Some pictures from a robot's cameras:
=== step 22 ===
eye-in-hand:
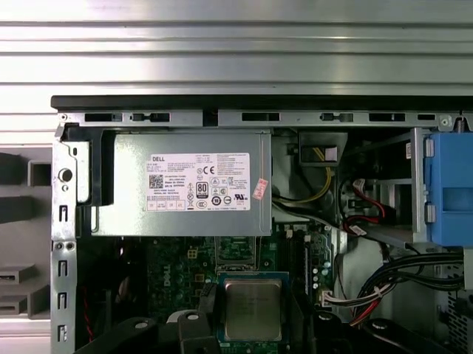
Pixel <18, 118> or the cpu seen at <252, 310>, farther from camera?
pixel <18, 118>
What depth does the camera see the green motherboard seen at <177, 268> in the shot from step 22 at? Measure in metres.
0.353
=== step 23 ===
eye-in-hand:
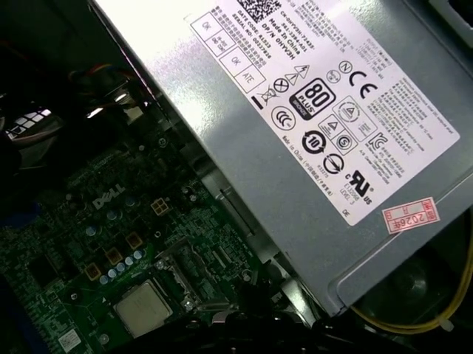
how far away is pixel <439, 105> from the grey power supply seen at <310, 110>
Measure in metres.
0.038
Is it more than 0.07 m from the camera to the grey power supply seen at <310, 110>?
yes
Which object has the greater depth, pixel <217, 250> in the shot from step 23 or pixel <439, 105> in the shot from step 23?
pixel <217, 250> in the shot from step 23
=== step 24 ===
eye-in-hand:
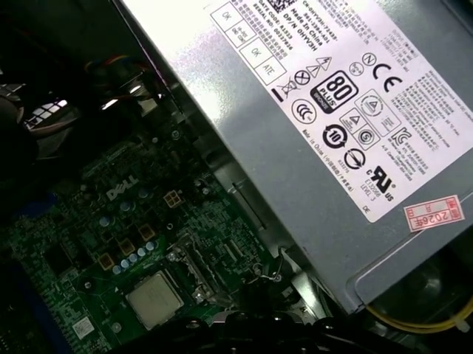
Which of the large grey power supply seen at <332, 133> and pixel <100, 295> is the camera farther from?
pixel <100, 295>
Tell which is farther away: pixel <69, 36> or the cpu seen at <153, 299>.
cpu seen at <153, 299>
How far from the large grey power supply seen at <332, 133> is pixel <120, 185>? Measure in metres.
0.186
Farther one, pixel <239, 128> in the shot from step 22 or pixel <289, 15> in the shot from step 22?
pixel <289, 15> in the shot from step 22
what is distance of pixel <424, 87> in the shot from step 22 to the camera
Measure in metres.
0.384
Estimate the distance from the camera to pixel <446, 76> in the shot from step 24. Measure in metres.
0.083
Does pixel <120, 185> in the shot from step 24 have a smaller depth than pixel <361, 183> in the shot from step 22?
yes
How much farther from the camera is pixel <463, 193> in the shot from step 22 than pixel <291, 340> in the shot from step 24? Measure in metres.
0.118
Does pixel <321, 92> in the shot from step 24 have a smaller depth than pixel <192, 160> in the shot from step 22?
yes
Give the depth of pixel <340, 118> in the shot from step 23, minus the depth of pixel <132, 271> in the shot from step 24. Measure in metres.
-0.132
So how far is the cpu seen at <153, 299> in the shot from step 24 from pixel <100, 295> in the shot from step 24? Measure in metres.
0.043
